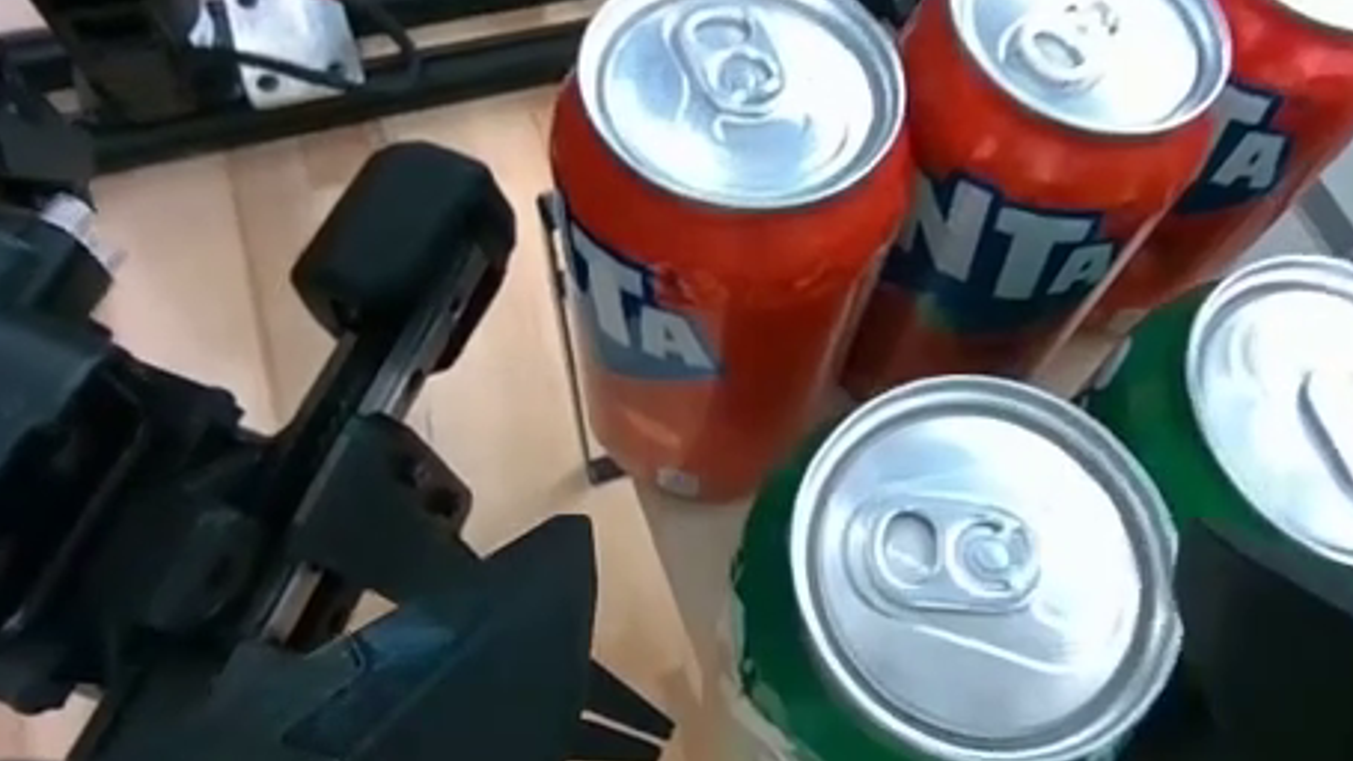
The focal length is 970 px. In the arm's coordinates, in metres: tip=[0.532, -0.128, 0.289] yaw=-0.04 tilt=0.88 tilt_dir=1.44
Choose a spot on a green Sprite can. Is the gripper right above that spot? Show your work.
Green Sprite can: at (961, 622)
Where the gripper would land: (887, 614)
Gap right in the picture: about 0.010 m
Gap up in the picture: about -0.001 m
Picture right, in the arm's axes = (cos(yaw), sin(yaw)) = (cos(-0.04), sin(-0.04)) = (0.999, -0.040)
Picture up, in the arm's axes = (-sin(yaw), cos(yaw)) = (0.040, 0.999)
Move = gap right * picture right + gap up * picture up = 0.010 * (0.999, -0.040) + (-0.001) * (0.040, 0.999) = (0.010, -0.001) m
New position = tip + move = (0.532, -0.128) + (0.010, -0.001) = (0.542, -0.129) m
Distance to move = sqrt(0.010^2 + (-0.001)^2) = 0.010 m
Lined up (within 0.02 m)? 0.010 < 0.02, so yes
